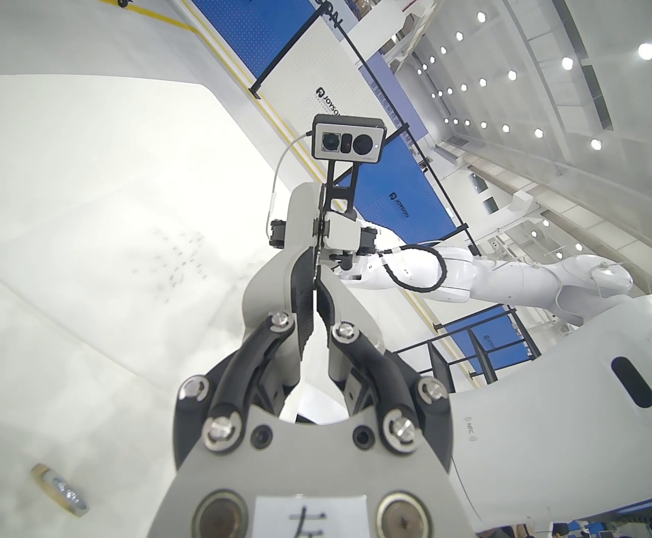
the point at (185, 14) distance to camera: 233 cm
depth of the point at (512, 157): 607 cm
camera range to the point at (402, 123): 258 cm
Euclidean the point at (185, 14)–the point at (519, 35): 562 cm
